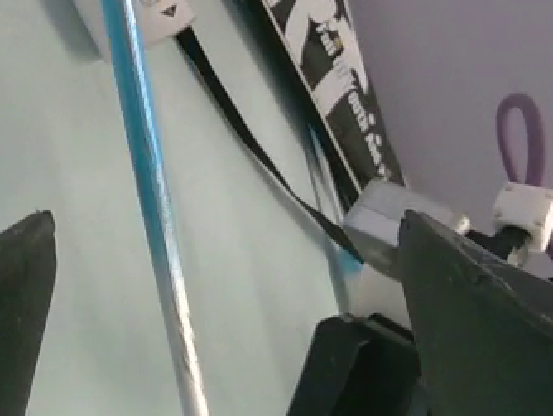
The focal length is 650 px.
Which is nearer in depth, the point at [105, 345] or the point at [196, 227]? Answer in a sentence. Between the point at [105, 345] and the point at [196, 227], the one closer to the camera is the point at [105, 345].
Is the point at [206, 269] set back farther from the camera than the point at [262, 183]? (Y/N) N
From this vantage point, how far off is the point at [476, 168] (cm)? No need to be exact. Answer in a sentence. The point at [476, 168] is at a depth of 81 cm.
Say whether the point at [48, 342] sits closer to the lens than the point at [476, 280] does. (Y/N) N
